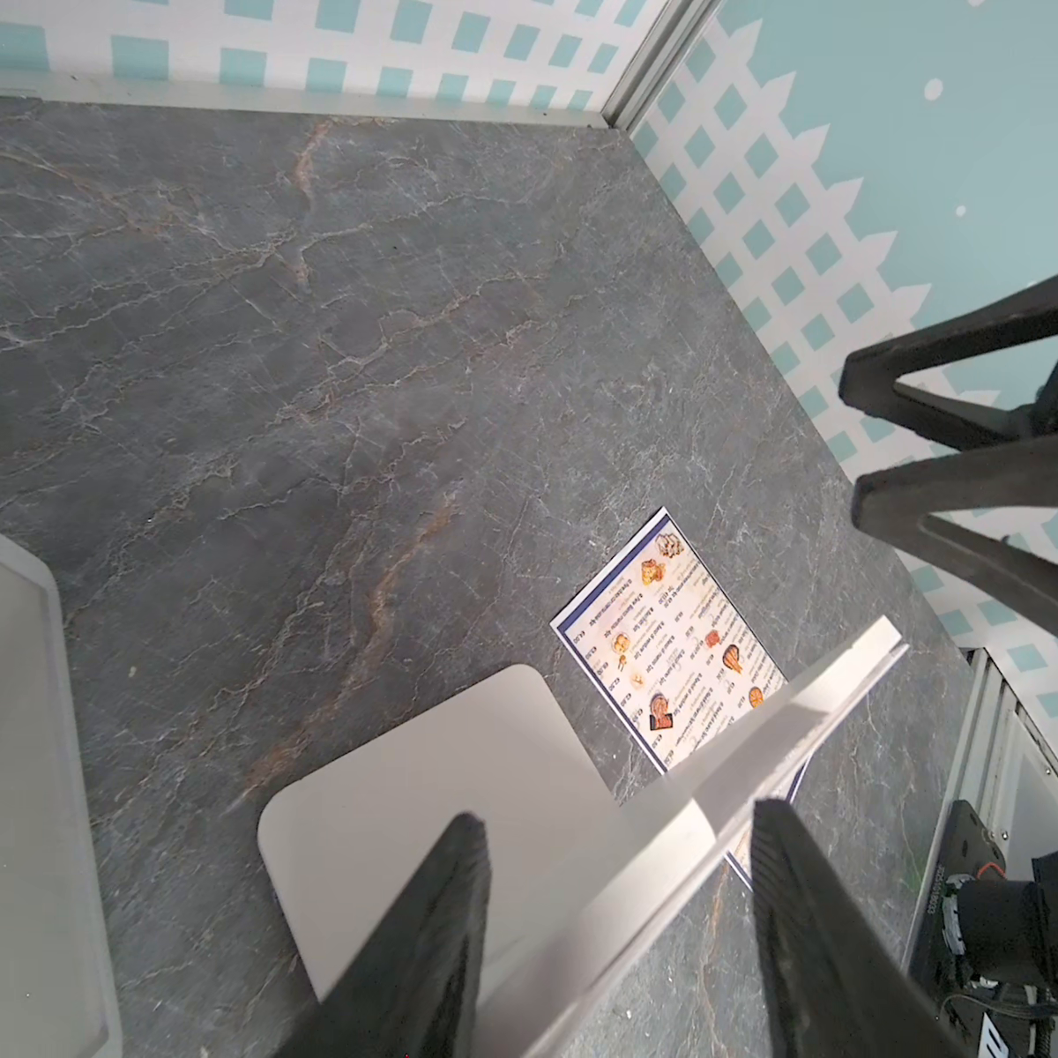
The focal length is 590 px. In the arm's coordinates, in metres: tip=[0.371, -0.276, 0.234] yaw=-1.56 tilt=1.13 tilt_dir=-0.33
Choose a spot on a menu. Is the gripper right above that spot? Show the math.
Menu: pixel (656, 633)
Spot straight below the gripper: (314, 883)
Offset right in the image ~ 0.188 m
Offset up in the image ~ 0.143 m
Image right, in the arm's axes = (cos(yaw), sin(yaw)) = (cos(-1.56), sin(-1.56)) = (0.011, -1.000)
Image up, in the arm's axes = (-sin(yaw), cos(yaw)) = (1.000, 0.011)
Move = offset right * image right + offset up * image up = 0.188 * (0.011, -1.000) + 0.143 * (1.000, 0.011) = (0.145, -0.186) m
Target = tip + move = (0.371, -0.276) + (0.145, -0.186) = (0.516, -0.462) m
Length of the move = sqrt(0.145**2 + (-0.186)**2) = 0.236 m
Lined up (within 0.02 m)? 0.236 >= 0.02, so no
